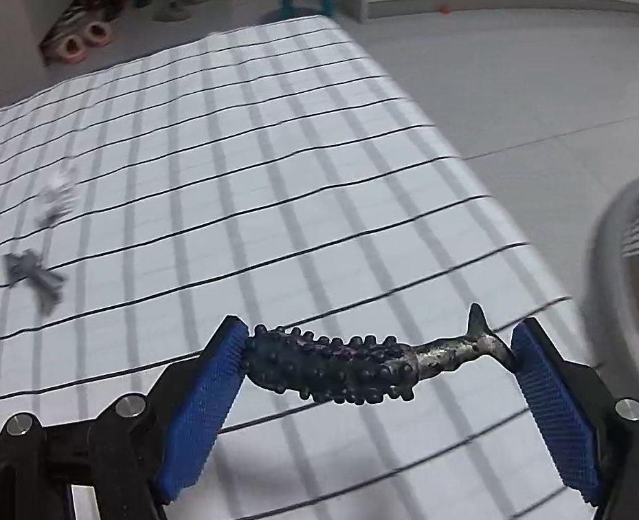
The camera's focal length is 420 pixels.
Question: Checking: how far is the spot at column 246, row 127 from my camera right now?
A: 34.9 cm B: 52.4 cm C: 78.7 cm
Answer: A: 34.9 cm

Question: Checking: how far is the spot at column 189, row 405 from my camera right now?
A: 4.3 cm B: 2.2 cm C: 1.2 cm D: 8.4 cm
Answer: D: 8.4 cm

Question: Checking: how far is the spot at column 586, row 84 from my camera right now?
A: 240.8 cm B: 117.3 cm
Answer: B: 117.3 cm

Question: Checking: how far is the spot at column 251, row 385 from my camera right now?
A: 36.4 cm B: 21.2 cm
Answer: B: 21.2 cm

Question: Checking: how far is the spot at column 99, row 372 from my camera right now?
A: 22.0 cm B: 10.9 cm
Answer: A: 22.0 cm

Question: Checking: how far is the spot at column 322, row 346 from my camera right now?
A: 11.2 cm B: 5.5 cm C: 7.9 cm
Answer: A: 11.2 cm

